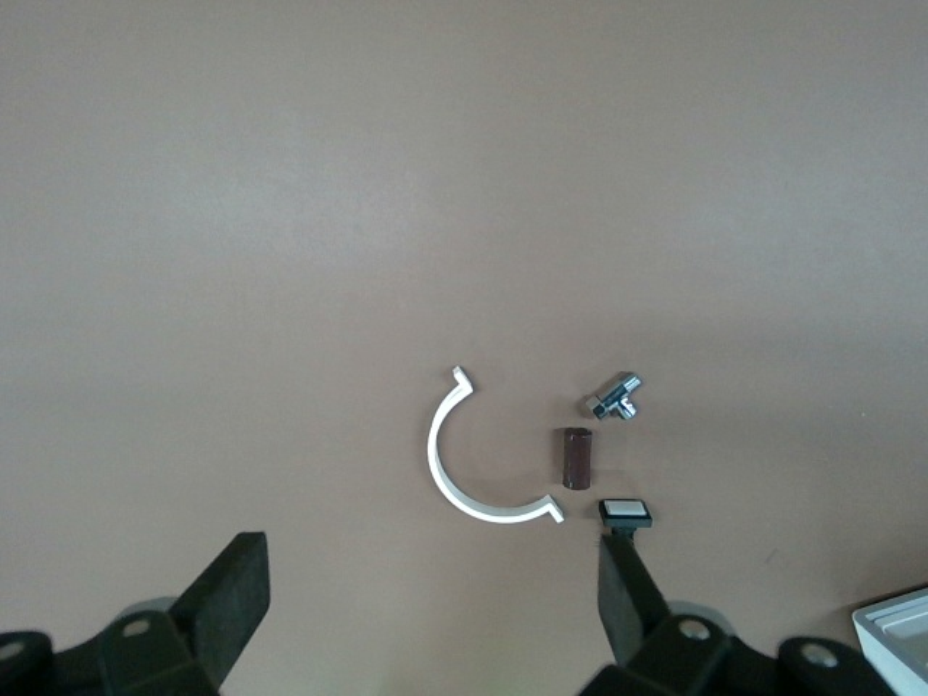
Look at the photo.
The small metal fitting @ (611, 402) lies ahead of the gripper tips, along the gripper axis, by 42.0 cm.
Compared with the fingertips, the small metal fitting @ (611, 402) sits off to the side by 15.8 cm right.
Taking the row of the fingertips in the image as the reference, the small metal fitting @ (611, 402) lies above it.
